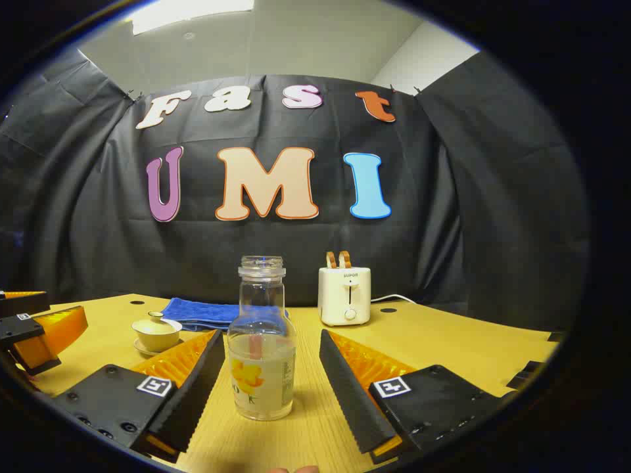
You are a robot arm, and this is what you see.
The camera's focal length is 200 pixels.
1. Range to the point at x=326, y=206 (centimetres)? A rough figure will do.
71 centimetres
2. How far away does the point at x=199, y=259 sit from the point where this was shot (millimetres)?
633 millimetres
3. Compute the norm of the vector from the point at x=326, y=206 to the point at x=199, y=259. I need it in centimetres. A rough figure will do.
51 centimetres
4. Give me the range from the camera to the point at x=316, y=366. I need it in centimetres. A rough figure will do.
26 centimetres
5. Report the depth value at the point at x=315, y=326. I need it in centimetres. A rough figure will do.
49 centimetres
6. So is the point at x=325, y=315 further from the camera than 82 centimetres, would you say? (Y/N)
N
